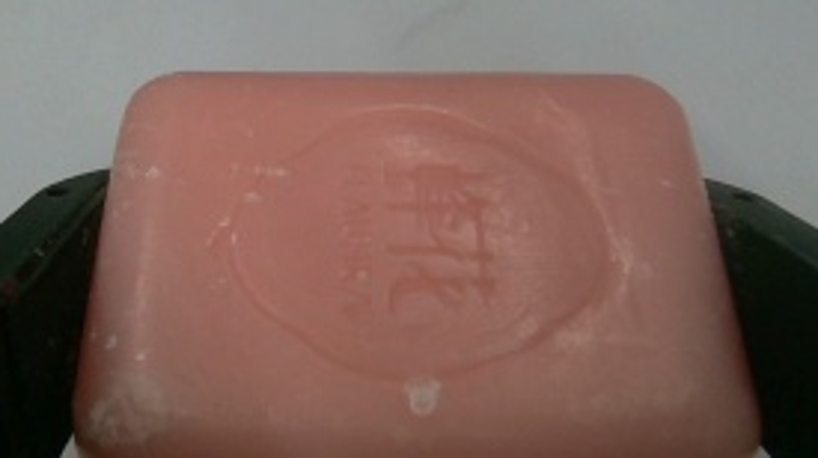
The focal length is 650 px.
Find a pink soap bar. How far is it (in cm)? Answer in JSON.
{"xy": [411, 295], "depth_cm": 7.4}
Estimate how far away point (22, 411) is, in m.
0.069
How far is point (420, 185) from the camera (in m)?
0.079
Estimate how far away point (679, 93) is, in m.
0.135
